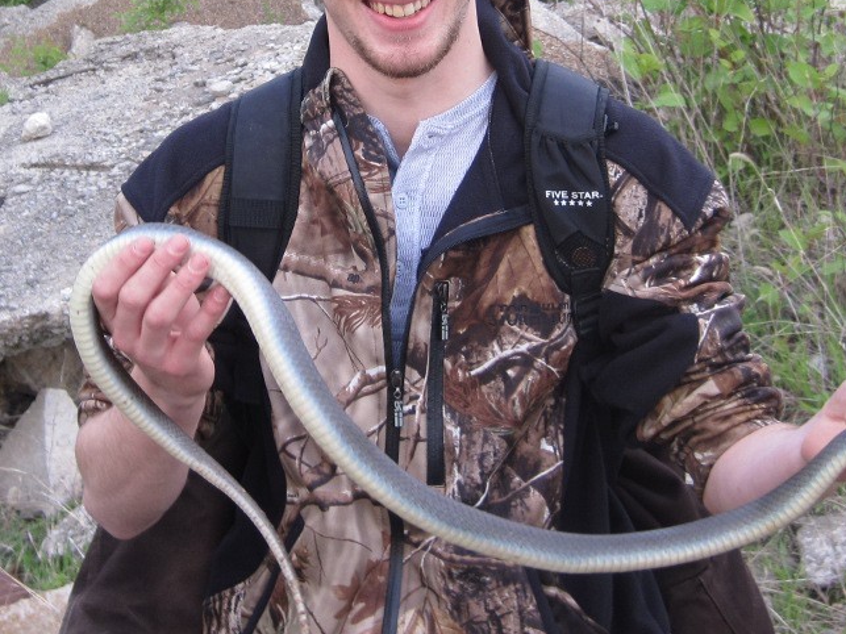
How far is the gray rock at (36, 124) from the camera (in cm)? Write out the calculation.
Edges: (22, 127), (52, 127)
Physical span: about 15.8 cm
Span in the image = 52 - 22 = 30 px
Focal length: about 1210 px
Depth = focal length * physical span / span in the image = 1210 * 15.8 / 30 = 637.3 cm
